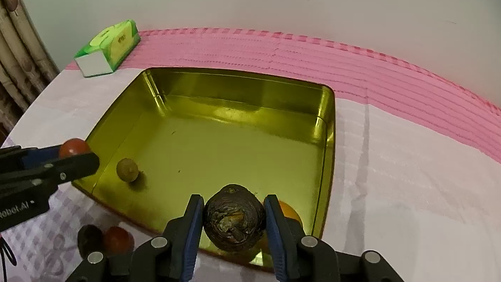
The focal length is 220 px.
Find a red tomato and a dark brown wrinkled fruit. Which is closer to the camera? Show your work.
Red tomato: at (117, 239), depth ~ 15.9 cm
Dark brown wrinkled fruit: at (234, 221), depth ~ 10.8 cm
Compare the depths: 10.8 < 15.9
Answer: dark brown wrinkled fruit
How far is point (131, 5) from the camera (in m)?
0.421
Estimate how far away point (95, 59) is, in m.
0.347
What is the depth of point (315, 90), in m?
0.205
